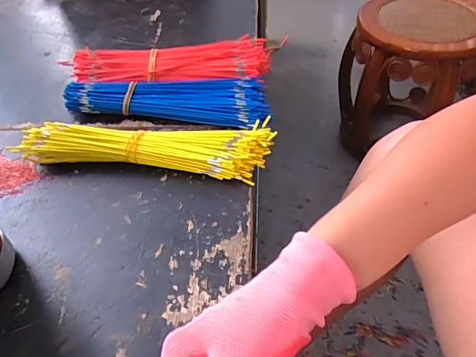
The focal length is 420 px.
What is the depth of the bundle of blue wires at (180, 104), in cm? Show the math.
Opposite edges: (64, 102), (268, 102)
Physical span ≈ 24.7 cm
Apparent span = 268 − 64 = 204 px
Distance from the camera = focal length × physical span ÷ apparent span = 420 × 24.7 ÷ 204 = 50.9 cm
